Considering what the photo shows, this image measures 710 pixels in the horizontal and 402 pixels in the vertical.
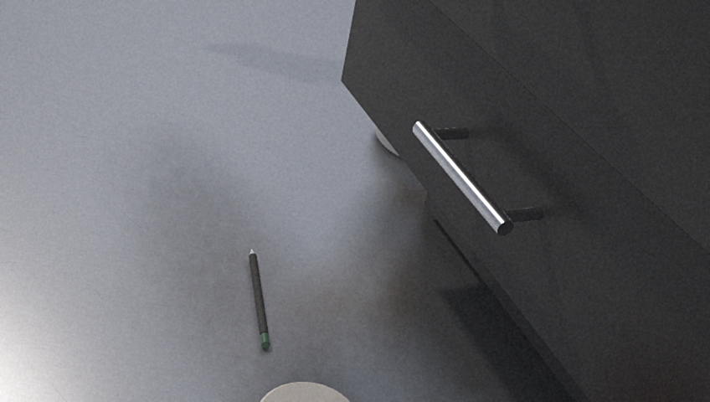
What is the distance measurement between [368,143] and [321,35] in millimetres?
299

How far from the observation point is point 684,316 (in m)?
0.40

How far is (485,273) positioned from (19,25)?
69.2 centimetres

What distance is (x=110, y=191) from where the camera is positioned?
0.82 m

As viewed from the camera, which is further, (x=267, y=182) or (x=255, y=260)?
(x=267, y=182)

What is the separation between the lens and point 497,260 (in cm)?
54.3

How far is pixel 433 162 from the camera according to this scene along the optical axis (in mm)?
608

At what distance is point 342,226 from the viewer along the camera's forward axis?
2.767ft

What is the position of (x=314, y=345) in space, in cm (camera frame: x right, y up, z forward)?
(-3.4, -12.0, 69.8)

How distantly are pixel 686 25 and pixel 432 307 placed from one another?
45.9cm

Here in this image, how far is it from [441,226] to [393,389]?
9.56 inches

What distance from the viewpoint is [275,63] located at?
1.12 meters

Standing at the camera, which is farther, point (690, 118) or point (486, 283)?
point (486, 283)

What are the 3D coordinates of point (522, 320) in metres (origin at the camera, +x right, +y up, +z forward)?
(0.146, -0.104, 0.734)

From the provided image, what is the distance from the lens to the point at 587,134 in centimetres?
40.2

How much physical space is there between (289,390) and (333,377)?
0.20m

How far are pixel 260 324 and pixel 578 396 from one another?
26.3 cm

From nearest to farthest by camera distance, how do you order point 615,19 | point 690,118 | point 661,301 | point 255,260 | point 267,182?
point 690,118 < point 615,19 < point 661,301 < point 255,260 < point 267,182

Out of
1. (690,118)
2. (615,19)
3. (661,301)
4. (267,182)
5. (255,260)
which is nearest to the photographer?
(690,118)

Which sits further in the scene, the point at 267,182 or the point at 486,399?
the point at 267,182

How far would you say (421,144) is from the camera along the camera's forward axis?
62.2cm

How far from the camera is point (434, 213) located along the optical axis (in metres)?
0.86

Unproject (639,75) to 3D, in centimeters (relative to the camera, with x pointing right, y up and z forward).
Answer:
(12.4, 5.5, 36.8)
